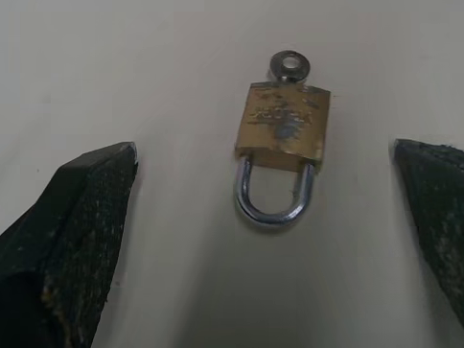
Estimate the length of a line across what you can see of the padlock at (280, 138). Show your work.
Physical size ~ 2.3 cm
Edge pixels: (239, 130), (323, 148)
Size in the image = sqrt((323 - 239)**2 + (148 - 130)**2) = 86 px
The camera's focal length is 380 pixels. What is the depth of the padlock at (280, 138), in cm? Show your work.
Depth = focal length * physical size / size in the image = 380 * 2.3 / 86 = 10.2 cm
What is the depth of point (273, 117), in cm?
10.2
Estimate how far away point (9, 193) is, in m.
0.109
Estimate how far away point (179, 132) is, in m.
0.114
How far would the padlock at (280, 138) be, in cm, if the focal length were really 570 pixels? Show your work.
Depth = focal length * physical size / size in the image = 570 * 2.3 / 86 = 15.2 cm
